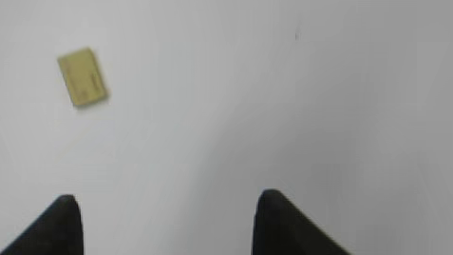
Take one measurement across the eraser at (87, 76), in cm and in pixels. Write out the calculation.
Actual size ≈ 2.3 cm
Opposite edges: (65, 84), (101, 72)
Apparent size = √((101 − 65)² + (84 − 72)²) = 38 px
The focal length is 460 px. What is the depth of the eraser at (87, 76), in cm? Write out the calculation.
Depth = focal length × actual size / apparent size = 460 × 2.3 / 38 = 27.8 cm
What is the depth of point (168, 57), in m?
0.29
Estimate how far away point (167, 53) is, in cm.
29.1
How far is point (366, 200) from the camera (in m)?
0.30
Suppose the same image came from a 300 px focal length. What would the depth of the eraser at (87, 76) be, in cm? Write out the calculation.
Depth = focal length × actual size / apparent size = 300 × 2.3 / 38 = 18.2 cm
